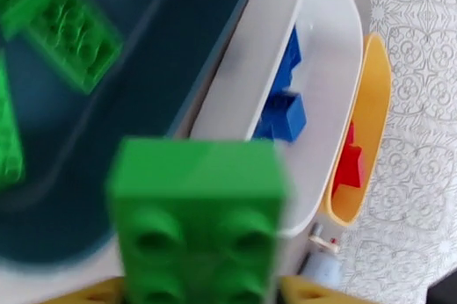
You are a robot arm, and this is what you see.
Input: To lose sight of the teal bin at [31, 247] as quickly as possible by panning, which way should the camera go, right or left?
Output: right
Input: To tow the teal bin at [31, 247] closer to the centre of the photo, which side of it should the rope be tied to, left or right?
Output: right
